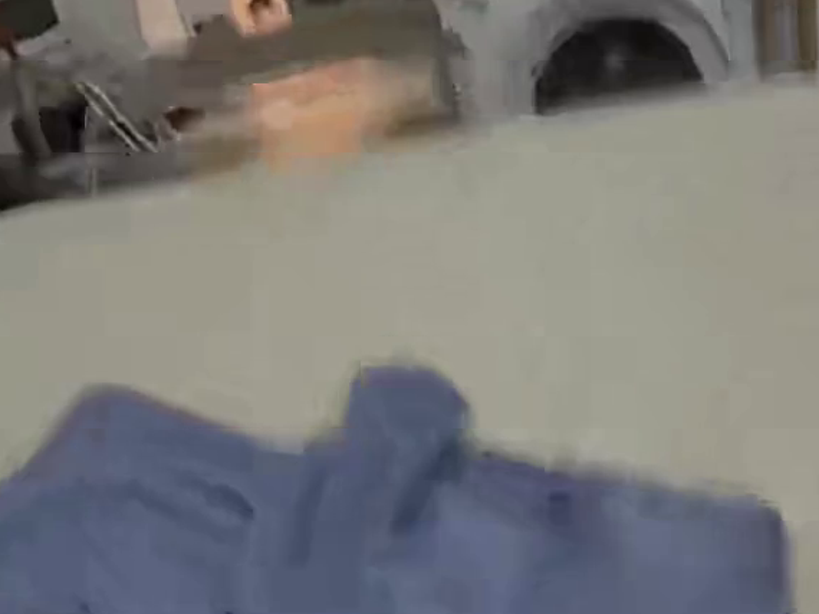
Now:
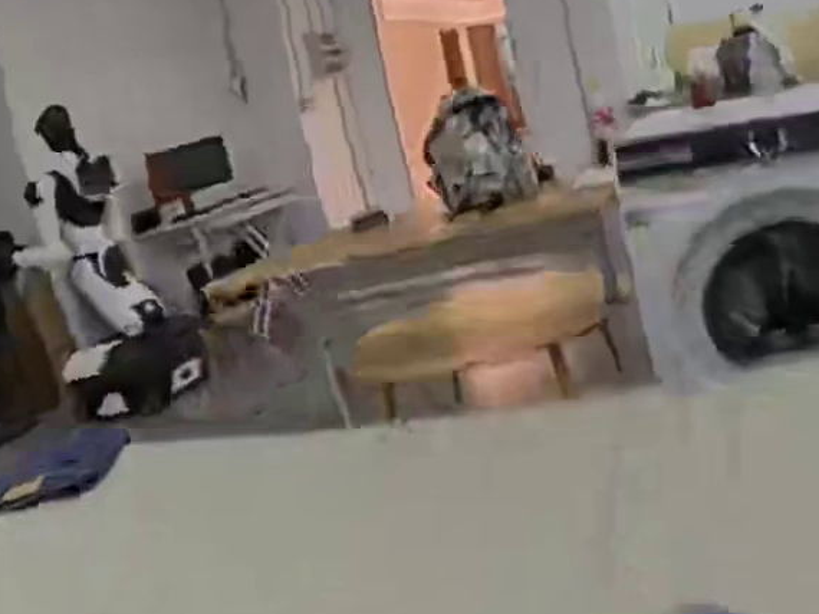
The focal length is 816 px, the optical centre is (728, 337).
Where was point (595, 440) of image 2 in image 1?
[430, 172]
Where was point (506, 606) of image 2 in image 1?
[363, 250]
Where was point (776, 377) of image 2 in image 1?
[599, 113]
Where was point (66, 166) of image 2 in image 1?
out of view
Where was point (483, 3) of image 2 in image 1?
out of view
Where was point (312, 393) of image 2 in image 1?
hidden
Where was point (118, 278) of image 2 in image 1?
out of view
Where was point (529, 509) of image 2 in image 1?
[380, 196]
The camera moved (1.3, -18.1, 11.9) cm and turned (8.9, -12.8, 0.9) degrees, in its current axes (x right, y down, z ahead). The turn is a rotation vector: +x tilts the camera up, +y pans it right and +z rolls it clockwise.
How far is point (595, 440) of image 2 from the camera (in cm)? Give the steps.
Match in image 1: (430, 172)
Lens distortion: too large to triangulate
Depth by eye ≈ 89.9 cm
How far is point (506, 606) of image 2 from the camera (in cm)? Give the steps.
Match in image 1: (363, 250)
Lens distortion: too large to triangulate
Depth by eye ≈ 62.7 cm
